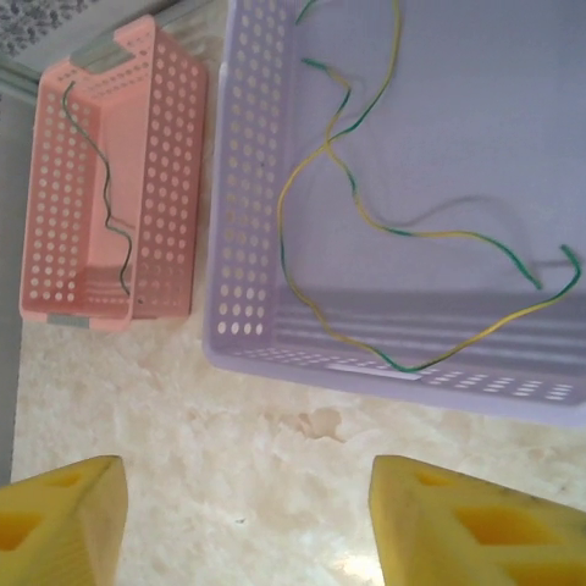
- Which way, right or left, is the correct direction to pan the camera to centre the lilac basket seen at (496, 134)?
- right
- From the middle of the image, which direction, left or right, should a sideways sweep go so that it reaches the border having never met the pink basket seen at (151, 79)?
- right
- When the lilac basket seen at (496, 134) is dragged toward the photo's centre, which side of it trails, left or right?
- right
